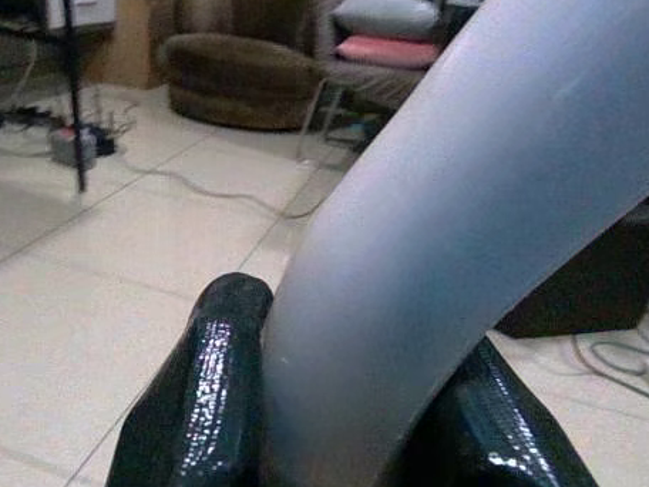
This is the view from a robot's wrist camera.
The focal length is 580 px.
i need the depth for point (612,342)
Use m. Digits only.
=> 1.321
Next, the distance between point (612,342) and point (320,268). Use m. Digits only.
=> 1.422
Checking: how far is point (329,328) from my camera right now (m)? Digits only.
=> 0.063
Which is the closer of the two, point (320,268) or point (582,343)?
=> point (320,268)
Who is nearer to the camera, point (318,472) or point (629,365)?
=> point (318,472)
Are the camera and point (484,318) separated by more than 0.03 m? (Y/N)
=> Y.
